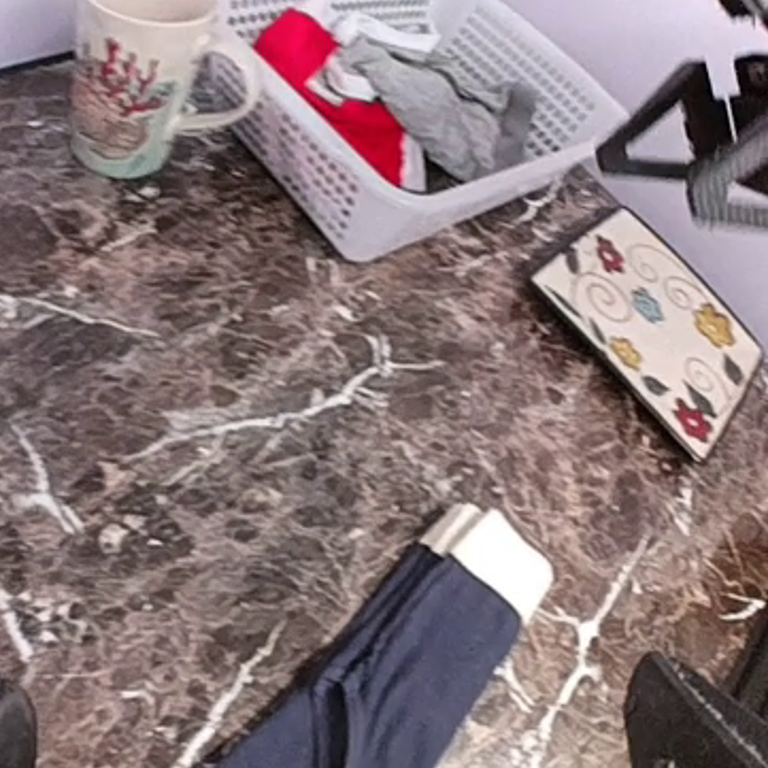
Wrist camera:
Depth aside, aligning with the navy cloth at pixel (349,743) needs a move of thirteen millimetres to the right and two hundred nineteen millimetres down.
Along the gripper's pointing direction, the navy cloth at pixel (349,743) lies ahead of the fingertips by one hundred forty-two millimetres.
